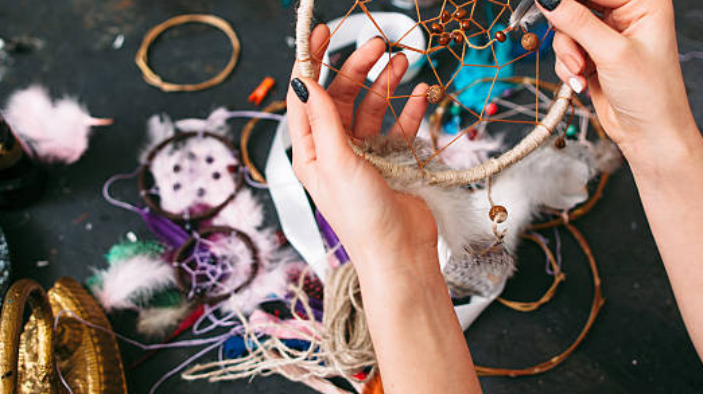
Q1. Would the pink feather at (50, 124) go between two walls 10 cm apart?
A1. yes

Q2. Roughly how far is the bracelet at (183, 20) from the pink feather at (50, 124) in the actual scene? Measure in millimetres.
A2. approximately 134 mm

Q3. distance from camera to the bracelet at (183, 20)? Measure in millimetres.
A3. approximately 632 mm

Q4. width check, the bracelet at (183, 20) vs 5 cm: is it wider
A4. yes

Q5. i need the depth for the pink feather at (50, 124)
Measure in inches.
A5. approximately 22.9 in

